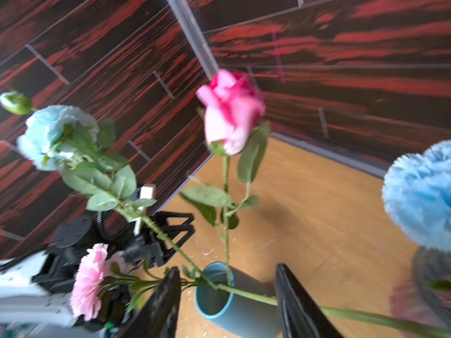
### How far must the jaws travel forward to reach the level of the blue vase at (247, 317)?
Approx. 4.1 inches.

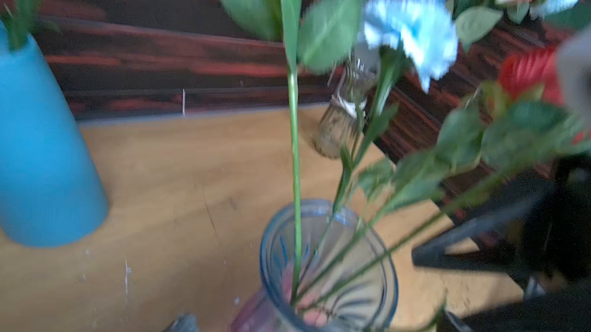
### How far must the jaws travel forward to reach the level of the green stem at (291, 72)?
Approx. 4.0 inches.

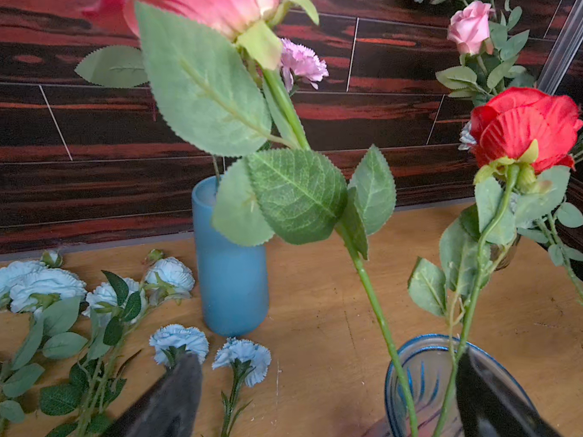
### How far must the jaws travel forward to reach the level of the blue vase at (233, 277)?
Approx. 8.7 inches.

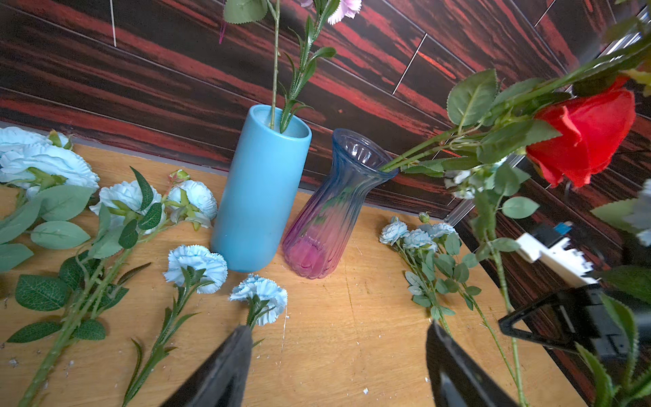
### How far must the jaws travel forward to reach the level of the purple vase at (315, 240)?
Approx. 8.7 inches.

